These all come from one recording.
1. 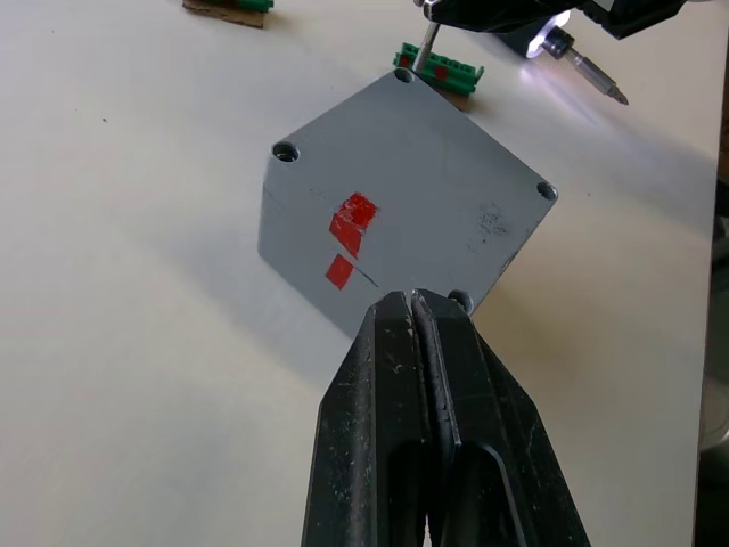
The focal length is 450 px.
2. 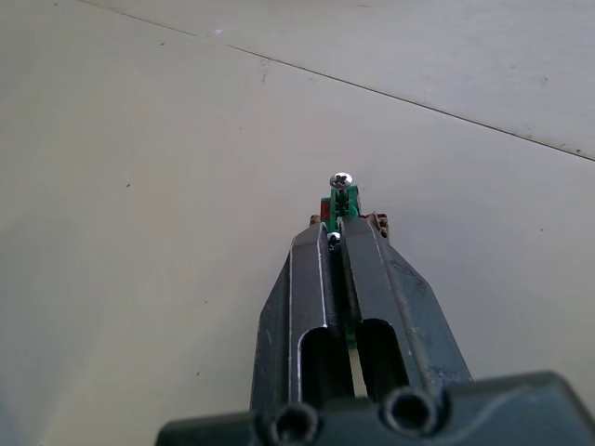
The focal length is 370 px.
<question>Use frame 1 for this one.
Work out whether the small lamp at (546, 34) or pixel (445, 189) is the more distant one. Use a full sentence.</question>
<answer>Depth comparison of the small lamp at (546, 34) and pixel (445, 189): the farther is the small lamp at (546, 34).</answer>
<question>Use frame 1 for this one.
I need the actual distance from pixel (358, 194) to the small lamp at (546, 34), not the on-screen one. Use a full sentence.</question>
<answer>Taking depth into account, pixel (358, 194) and the small lamp at (546, 34) are 226 millimetres apart.</answer>
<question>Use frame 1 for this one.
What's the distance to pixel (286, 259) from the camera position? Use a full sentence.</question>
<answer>Pixel (286, 259) lies at roughly 163 millimetres from the camera.</answer>
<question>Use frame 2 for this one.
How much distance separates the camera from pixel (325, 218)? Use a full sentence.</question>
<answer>Measured from the camera, pixel (325, 218) is 108 millimetres away.</answer>
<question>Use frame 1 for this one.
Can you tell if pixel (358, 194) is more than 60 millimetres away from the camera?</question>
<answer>yep</answer>
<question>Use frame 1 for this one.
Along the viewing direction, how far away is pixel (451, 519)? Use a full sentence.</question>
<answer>The camera's distance to pixel (451, 519) comes out to 60 millimetres.</answer>
